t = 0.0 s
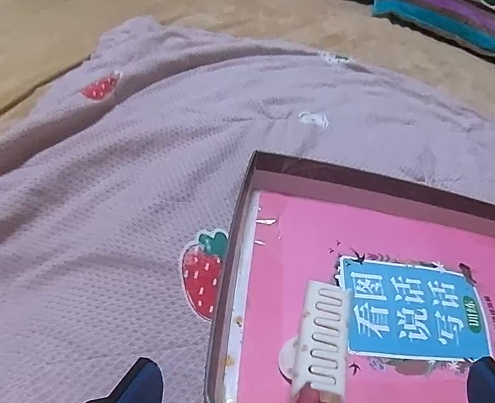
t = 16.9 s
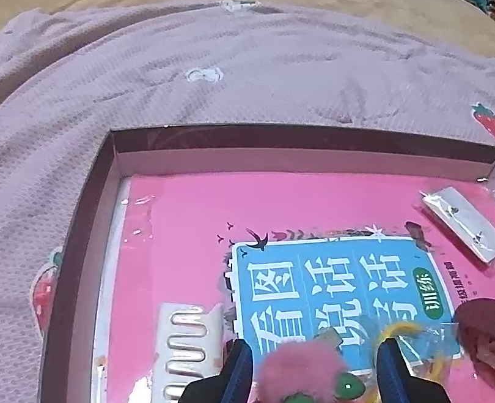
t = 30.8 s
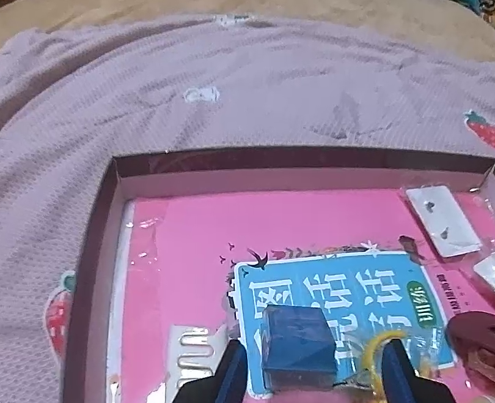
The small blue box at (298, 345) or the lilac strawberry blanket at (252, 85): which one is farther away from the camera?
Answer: lilac strawberry blanket
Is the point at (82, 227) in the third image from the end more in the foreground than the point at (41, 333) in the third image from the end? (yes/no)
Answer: no
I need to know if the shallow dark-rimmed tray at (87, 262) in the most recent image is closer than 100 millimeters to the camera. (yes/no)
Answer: no
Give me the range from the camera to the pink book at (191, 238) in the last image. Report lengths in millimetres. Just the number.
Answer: 242
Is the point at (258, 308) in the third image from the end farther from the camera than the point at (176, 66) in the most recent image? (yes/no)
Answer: no
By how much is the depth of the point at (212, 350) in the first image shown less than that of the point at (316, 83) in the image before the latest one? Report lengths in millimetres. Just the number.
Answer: 168
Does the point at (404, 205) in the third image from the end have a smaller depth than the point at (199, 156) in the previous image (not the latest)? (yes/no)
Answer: no
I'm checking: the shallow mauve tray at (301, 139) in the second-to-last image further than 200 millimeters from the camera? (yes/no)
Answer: yes
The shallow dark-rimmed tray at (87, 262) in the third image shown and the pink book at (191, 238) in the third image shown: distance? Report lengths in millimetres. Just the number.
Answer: 73
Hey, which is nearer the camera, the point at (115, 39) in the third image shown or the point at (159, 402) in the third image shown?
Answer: point at (159, 402) in the third image shown
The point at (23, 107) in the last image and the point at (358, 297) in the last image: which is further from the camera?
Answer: point at (23, 107) in the last image
